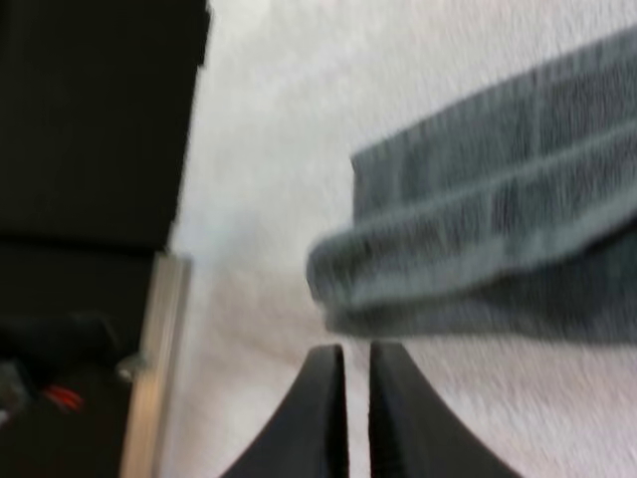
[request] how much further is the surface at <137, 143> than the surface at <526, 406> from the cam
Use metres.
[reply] 0.75
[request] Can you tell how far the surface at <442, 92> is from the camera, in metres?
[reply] 0.36
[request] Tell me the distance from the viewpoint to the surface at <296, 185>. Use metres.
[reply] 0.49
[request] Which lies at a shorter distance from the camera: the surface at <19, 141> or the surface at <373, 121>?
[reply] surface at <373, 121>
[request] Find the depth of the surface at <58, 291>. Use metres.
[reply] 1.00
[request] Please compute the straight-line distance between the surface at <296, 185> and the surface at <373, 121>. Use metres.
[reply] 0.10
